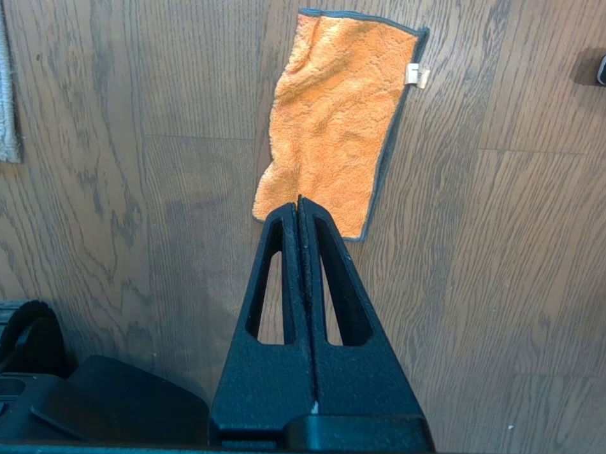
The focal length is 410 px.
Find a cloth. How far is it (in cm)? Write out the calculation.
Location: (339, 120)
Opposite edges: (271, 109), (388, 134)
Span in pixels = sqrt((388 - 271)^2 + (134 - 109)^2) = 120 px
True span: about 12.9 cm
Depth = focal length * true span / span in pixels = 410 * 12.9 / 120 = 44.1 cm
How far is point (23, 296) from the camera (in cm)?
54.7
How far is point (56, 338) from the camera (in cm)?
53.7
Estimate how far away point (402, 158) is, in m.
0.47
